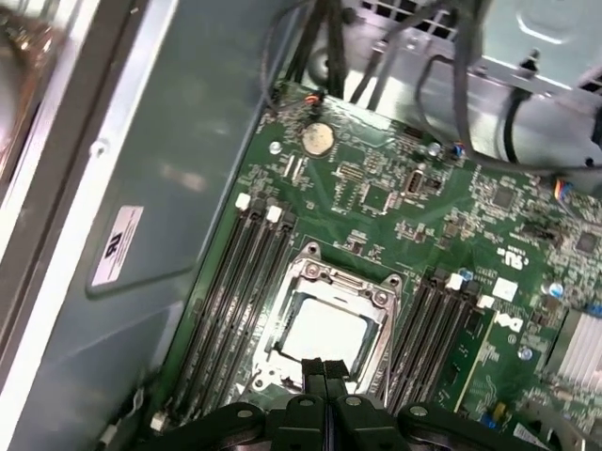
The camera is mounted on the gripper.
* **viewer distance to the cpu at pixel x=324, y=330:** 23.1 centimeters
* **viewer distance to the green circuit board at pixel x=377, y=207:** 23.7 centimeters
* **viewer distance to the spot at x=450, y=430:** 9.8 centimeters
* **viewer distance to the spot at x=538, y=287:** 23.1 centimeters
